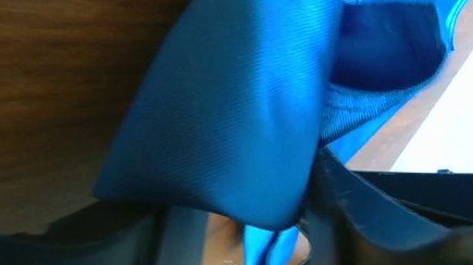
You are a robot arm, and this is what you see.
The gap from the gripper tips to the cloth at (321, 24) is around 6.0 centimeters.
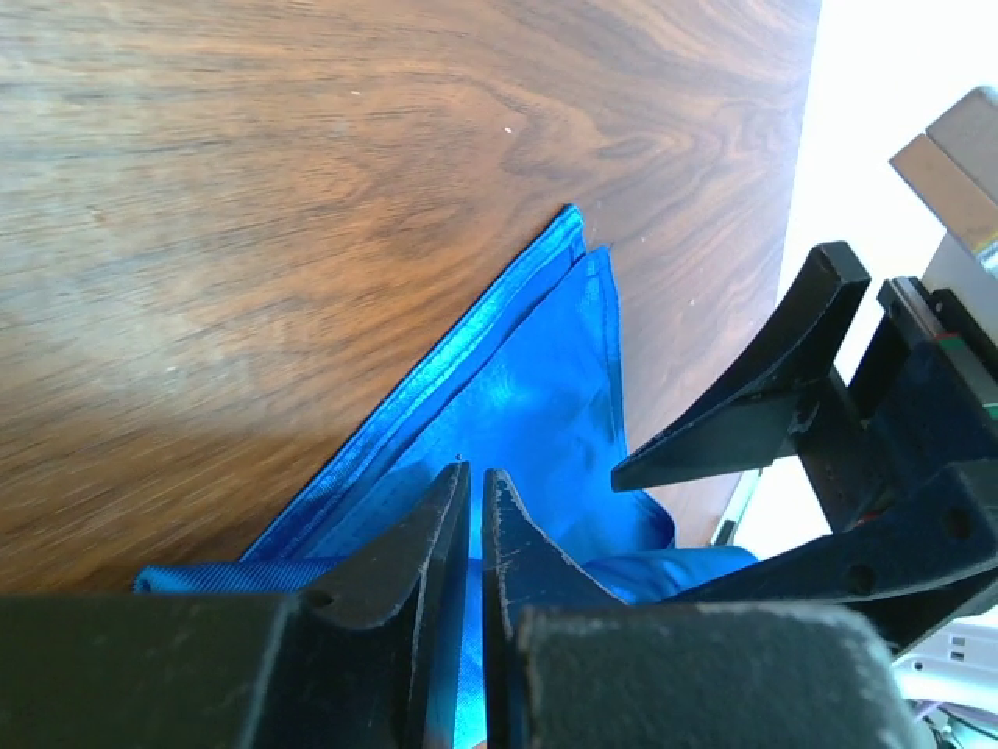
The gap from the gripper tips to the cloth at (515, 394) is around 4.4 centimeters.
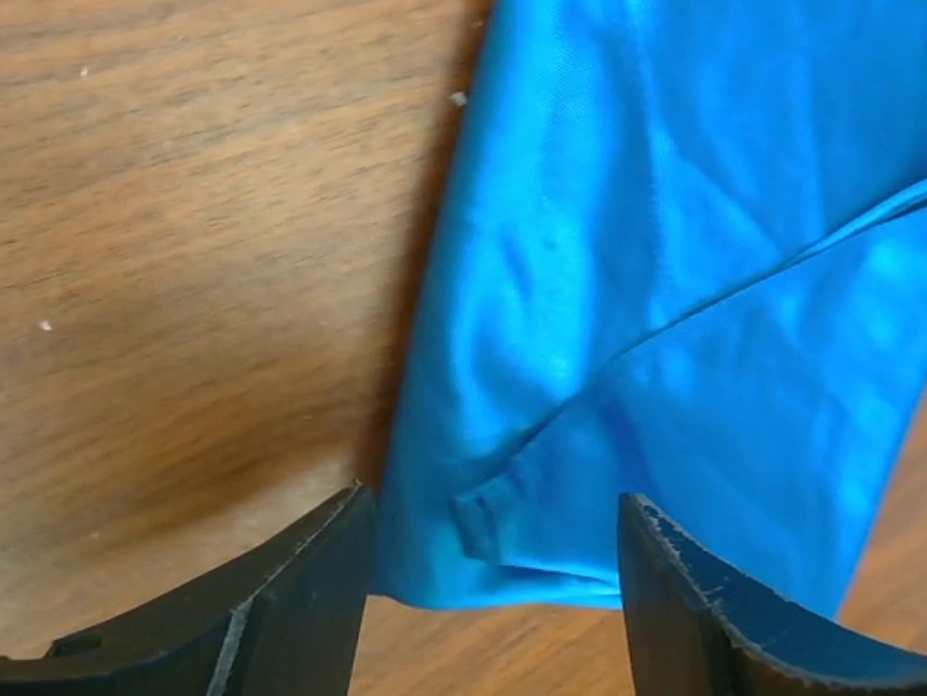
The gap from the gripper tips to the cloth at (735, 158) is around 15.8 centimeters.
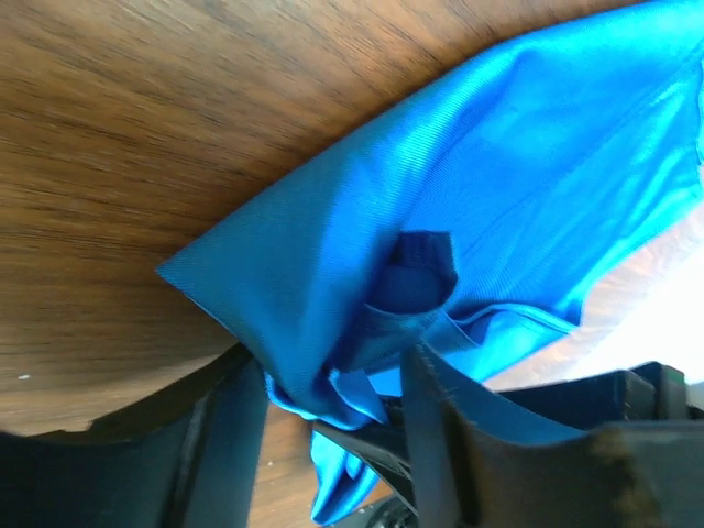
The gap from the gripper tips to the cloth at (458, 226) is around 6.6 centimeters.
